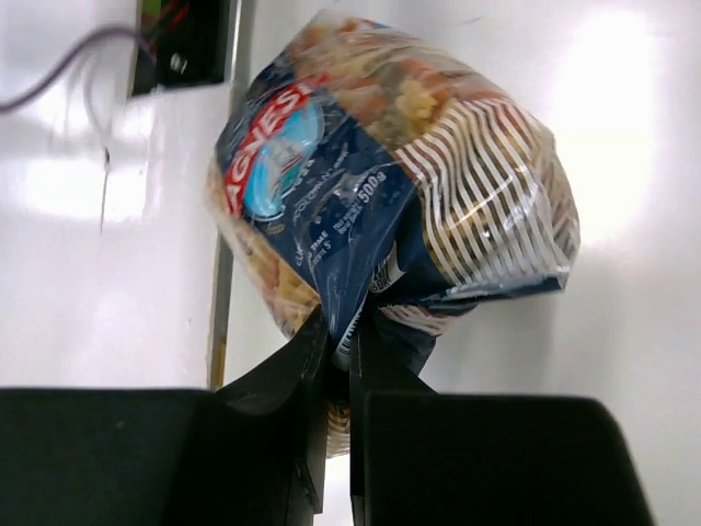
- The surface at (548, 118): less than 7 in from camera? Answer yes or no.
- No.
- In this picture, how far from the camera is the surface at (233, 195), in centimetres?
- The surface at (233, 195) sits about 16.0 cm away.
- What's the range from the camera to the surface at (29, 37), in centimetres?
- Around 47.1 cm.
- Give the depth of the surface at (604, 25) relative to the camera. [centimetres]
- 23.1 cm, roughly.
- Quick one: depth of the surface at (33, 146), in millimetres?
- Somewhere near 463 mm.
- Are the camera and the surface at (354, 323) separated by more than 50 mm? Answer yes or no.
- Yes.
